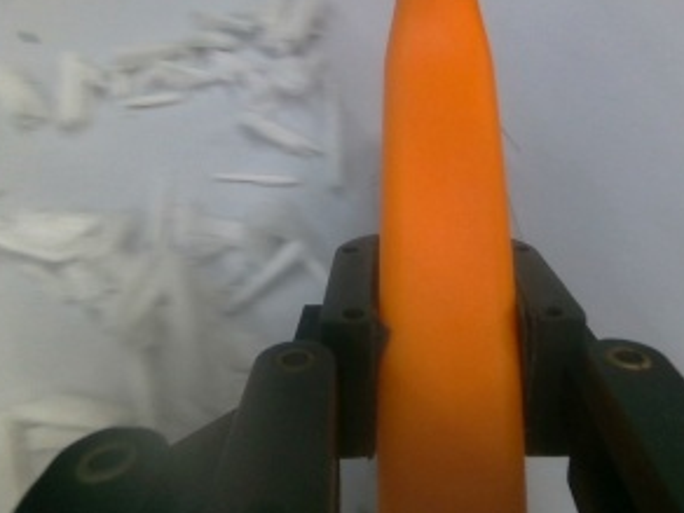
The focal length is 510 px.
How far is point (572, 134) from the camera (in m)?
0.174
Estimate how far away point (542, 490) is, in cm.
13.0
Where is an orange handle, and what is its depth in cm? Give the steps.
Pixel: (448, 382)
Opposite edges: (379, 250), (508, 246)
Span in pixels = sqrt((508 - 379)**2 + (250 - 246)**2) = 129 px
Real span ~ 2.1 cm
Depth = focal length * real span / span in pixels = 510 * 2.1 / 129 = 8.3 cm
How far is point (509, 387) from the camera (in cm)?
7.6
